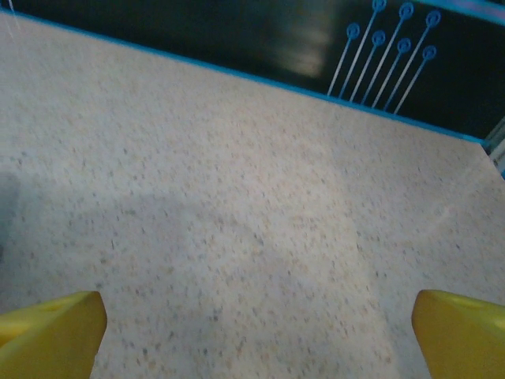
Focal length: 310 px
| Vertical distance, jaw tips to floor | 0.10 meters. |
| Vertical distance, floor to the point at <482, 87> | 0.06 meters. |
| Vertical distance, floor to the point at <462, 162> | 0.00 meters. |
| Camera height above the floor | 0.19 meters. |
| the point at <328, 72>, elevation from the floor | 0.02 meters. |
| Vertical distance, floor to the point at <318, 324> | 0.00 meters. |
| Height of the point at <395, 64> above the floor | 0.06 meters. |
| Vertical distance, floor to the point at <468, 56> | 0.10 meters. |
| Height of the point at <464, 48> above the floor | 0.10 meters. |
